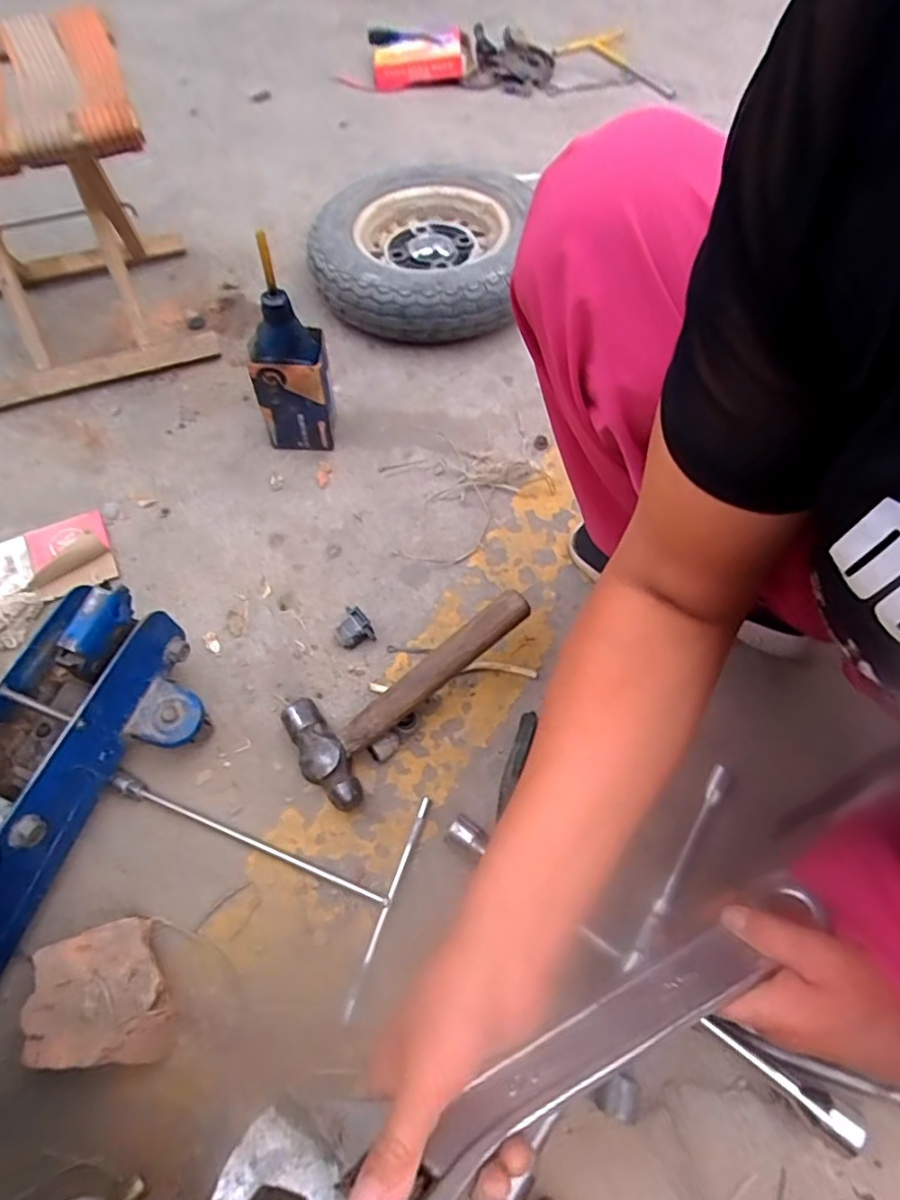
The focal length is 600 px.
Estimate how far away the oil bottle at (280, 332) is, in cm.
66.4
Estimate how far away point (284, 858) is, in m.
0.517
